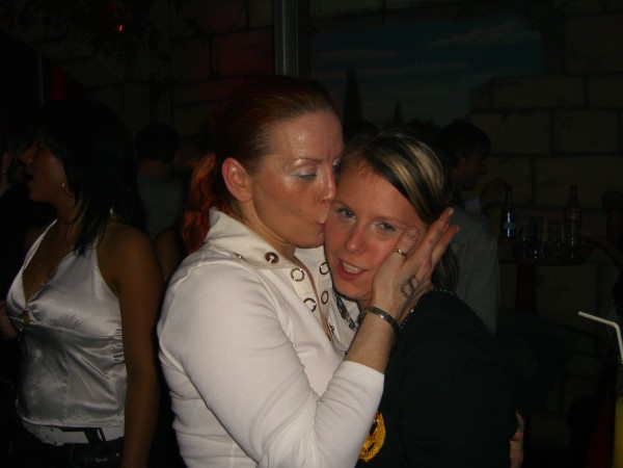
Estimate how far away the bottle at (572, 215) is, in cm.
305.0
